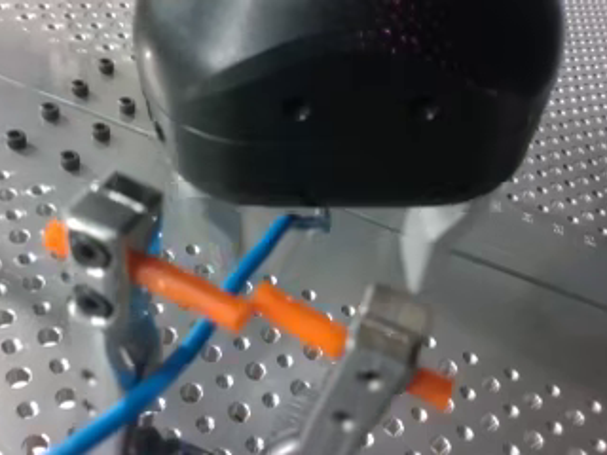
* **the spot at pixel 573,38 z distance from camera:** 60.6 cm
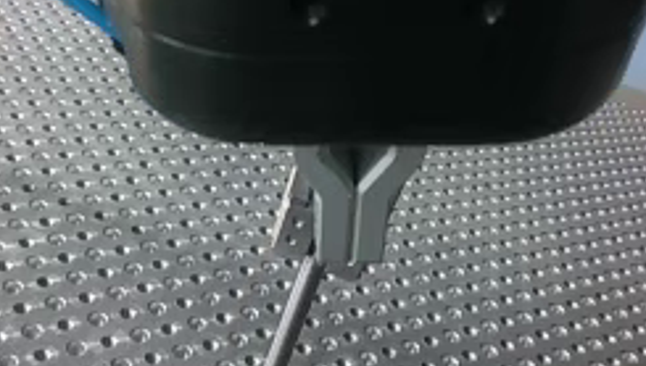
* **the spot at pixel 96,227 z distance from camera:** 40.1 cm
